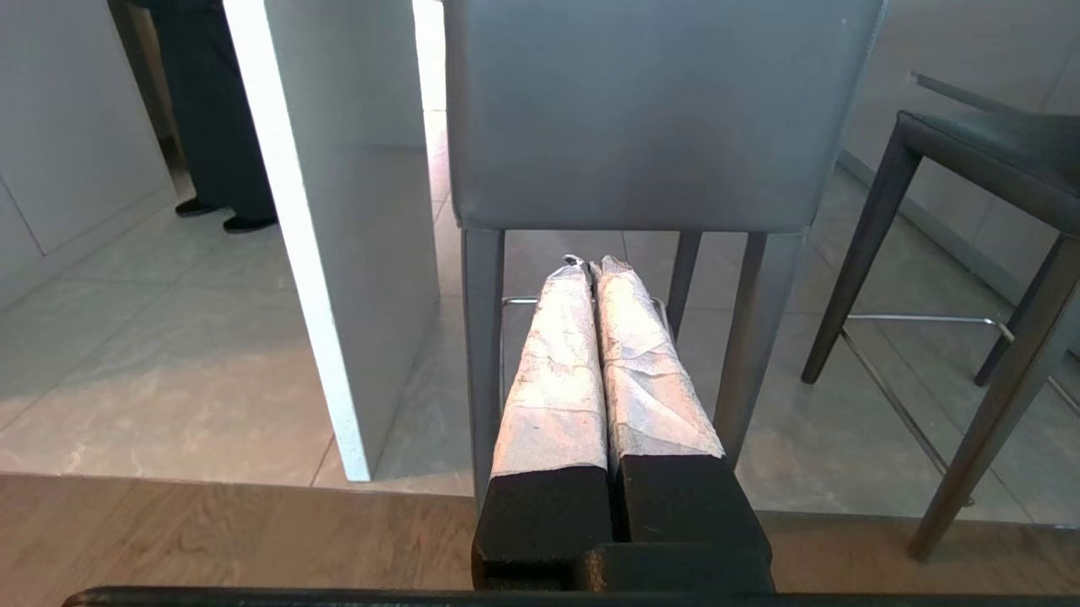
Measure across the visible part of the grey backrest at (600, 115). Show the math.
True size ~ 36.9 cm
Opposite edges: (448, 115), (845, 115)
Apparent size = 845 - 448 = 397 px
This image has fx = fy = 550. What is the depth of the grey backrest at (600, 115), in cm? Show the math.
Depth = focal length * true size / apparent size = 550 * 36.9 / 397 = 51.1 cm
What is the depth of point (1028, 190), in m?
0.66
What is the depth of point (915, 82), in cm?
182.4
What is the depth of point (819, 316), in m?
1.41
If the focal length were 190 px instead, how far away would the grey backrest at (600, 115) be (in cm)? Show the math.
Depth = focal length * true size / apparent size = 190 * 36.9 / 397 = 17.7 cm
